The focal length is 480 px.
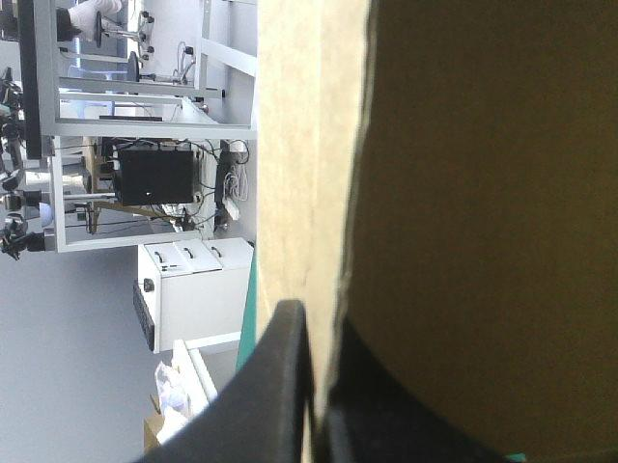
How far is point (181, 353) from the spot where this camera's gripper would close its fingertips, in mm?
1914

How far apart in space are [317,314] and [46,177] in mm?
2984

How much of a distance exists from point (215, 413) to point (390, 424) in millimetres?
25

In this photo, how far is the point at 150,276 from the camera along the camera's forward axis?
2.319 meters

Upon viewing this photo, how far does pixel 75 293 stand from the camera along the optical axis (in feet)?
11.471

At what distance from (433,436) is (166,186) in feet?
9.764

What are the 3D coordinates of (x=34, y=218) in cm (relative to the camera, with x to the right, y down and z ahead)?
(-152.9, 6.1, 272.3)

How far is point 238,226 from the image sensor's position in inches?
119.06

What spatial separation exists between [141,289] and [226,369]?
2.559 feet

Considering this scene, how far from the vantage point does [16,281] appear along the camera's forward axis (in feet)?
11.345

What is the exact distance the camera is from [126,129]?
1.934 metres

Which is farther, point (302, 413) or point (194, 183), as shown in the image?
point (194, 183)

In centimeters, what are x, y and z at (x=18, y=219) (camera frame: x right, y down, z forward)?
(-157.9, 6.5, 266.2)

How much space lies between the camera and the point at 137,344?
319.4 centimetres

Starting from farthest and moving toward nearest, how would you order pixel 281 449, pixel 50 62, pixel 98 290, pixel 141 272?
1. pixel 98 290
2. pixel 141 272
3. pixel 50 62
4. pixel 281 449

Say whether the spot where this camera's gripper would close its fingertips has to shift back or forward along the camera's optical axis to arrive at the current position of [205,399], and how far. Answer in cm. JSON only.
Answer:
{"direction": "forward", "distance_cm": 154.5}

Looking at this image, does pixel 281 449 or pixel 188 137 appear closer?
pixel 281 449

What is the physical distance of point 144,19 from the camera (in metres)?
3.763

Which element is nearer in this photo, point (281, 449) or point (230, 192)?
point (281, 449)

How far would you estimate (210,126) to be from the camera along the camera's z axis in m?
2.212

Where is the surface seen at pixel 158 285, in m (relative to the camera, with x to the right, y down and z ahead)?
(-0.675, 0.358, 2.211)

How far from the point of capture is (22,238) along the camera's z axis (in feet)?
8.781

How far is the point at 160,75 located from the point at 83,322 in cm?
191.8

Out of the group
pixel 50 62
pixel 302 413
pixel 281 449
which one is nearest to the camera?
pixel 281 449

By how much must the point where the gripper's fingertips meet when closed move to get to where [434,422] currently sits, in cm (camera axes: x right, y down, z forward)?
(1.6, -0.2, -5.3)

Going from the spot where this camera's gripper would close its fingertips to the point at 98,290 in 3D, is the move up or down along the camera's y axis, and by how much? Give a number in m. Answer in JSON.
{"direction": "down", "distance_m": 0.589}

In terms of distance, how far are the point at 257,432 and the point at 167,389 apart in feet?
6.122
